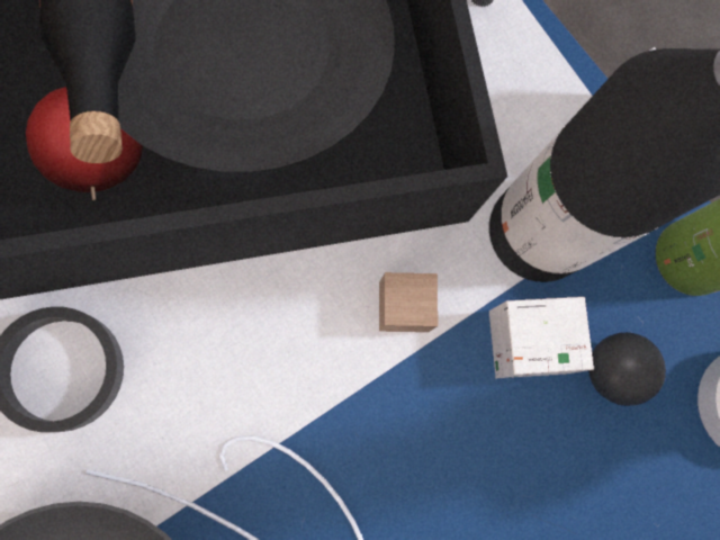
Compute the depth of the ball near (x=627, y=369) in camera coordinates.
(A) 123 cm
(B) 83 cm
(C) 38 cm
(D) 56 cm
-> (D)
distance camera the cube near (x=407, y=302)
(A) 30 cm
(B) 57 cm
(C) 110 cm
(D) 15 cm
-> (B)
How far away does the box near (x=540, y=338) sit from the point where this was shot?
(A) 27 cm
(B) 56 cm
(C) 39 cm
-> (B)
Which is nearer in depth, the spot at pixel (x=515, y=135) or the spot at pixel (x=614, y=97)?
(A) the spot at pixel (x=614, y=97)
(B) the spot at pixel (x=515, y=135)
-> (A)
Relative to the camera, is the spot at pixel (x=397, y=73) farther off than the spot at pixel (x=532, y=194)?
(A) Yes
(B) No
-> (A)
What distance is the spot at pixel (x=253, y=36) from the camera at?
(A) 35 cm
(B) 57 cm
(C) 22 cm
-> (B)
